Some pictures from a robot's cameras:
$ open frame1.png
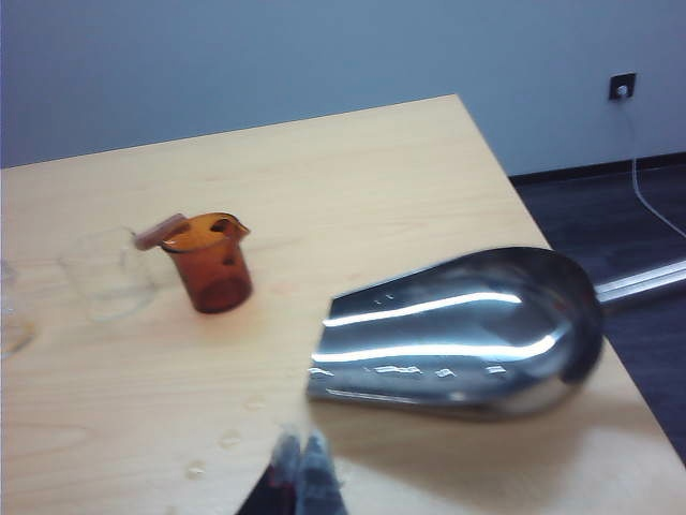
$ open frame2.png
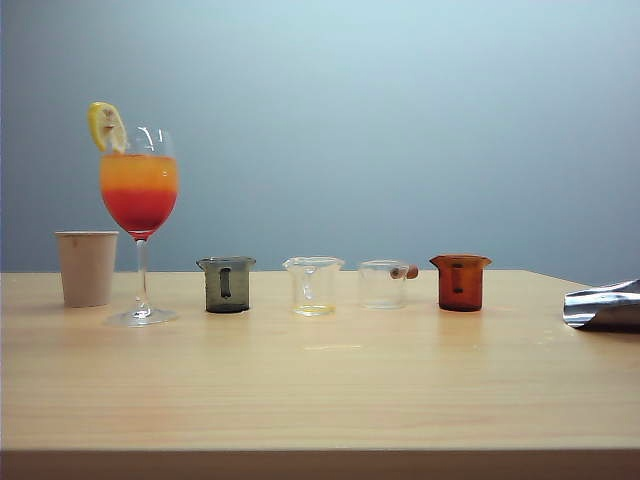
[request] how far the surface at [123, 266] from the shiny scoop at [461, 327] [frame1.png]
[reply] 27.0 centimetres
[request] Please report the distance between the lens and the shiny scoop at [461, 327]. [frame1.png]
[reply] 29.2 centimetres
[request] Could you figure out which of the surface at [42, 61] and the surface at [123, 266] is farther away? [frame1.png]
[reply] The surface at [42, 61]
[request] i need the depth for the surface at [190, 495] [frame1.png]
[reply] 25.1 centimetres
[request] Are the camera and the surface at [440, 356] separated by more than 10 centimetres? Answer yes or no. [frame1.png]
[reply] Yes
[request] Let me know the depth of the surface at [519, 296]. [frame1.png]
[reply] 28.4 centimetres
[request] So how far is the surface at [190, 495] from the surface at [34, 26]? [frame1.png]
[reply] 182.6 centimetres
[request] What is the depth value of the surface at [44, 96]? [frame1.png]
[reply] 169.2 centimetres
